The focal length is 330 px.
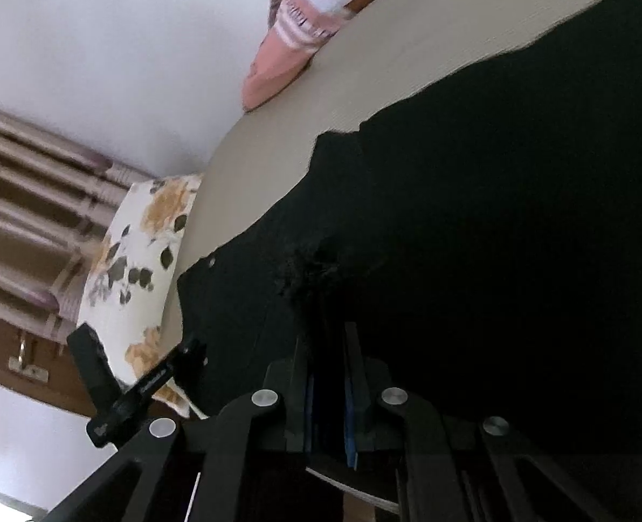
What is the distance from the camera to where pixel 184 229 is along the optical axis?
0.766 metres

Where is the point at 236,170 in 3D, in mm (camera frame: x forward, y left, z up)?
(562, 151, 159)

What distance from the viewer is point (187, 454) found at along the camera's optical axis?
63mm

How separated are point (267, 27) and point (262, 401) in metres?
0.739

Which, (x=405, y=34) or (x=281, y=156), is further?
(x=281, y=156)

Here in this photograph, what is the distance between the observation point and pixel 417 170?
6.72 inches

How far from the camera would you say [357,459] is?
6.4 centimetres

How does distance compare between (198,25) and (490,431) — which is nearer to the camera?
(490,431)

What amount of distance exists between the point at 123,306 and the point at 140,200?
0.339 meters

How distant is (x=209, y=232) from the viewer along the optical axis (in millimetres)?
562

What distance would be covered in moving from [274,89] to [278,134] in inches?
5.57

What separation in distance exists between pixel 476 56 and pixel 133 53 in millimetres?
843

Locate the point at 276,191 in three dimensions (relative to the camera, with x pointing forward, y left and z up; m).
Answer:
(0.369, 0.050, 0.078)

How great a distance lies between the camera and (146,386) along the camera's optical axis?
0.854ft

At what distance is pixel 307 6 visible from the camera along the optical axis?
0.342m

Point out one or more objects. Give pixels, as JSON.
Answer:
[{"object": "pant leg", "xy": [311, 269]}, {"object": "pants", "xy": [543, 204]}]

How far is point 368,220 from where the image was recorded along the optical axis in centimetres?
18.8

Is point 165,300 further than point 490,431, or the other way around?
point 165,300
